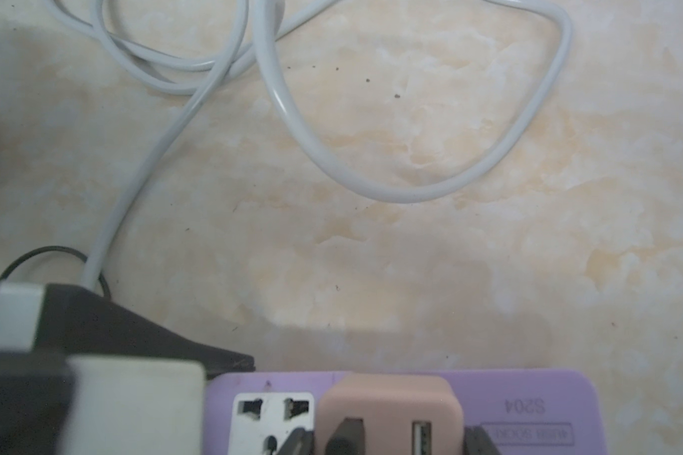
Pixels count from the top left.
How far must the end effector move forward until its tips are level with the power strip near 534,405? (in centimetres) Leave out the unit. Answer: 1.9
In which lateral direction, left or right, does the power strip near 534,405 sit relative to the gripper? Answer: right
